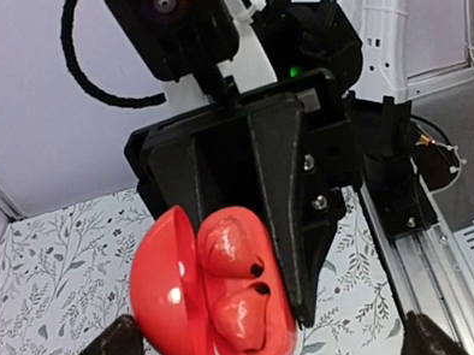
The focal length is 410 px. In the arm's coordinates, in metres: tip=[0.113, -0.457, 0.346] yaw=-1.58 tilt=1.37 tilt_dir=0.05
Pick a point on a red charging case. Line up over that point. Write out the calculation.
Red charging case: at (209, 291)
Going straight down, the gripper lands at: (274, 337)
Gap right in the picture ≈ -0.016 m
Gap up in the picture ≈ 0.012 m
Picture right, in the arm's axes = (cos(yaw), sin(yaw)) = (cos(-1.58), sin(-1.58)) = (-0.009, -1.000)
Picture up, in the arm's axes = (-sin(yaw), cos(yaw)) = (1.000, -0.009)
Move = gap right · picture right + gap up · picture up = -0.016 · (-0.009, -1.000) + 0.012 · (1.000, -0.009) = (0.012, 0.016) m
Target = tip + move = (0.113, -0.457) + (0.012, 0.016) = (0.125, -0.441) m
Length of the move = √(0.012² + 0.016²) = 0.02000 m
Lined up already (within 0.02 m)? 0.02000 ≥ 0.02, so no
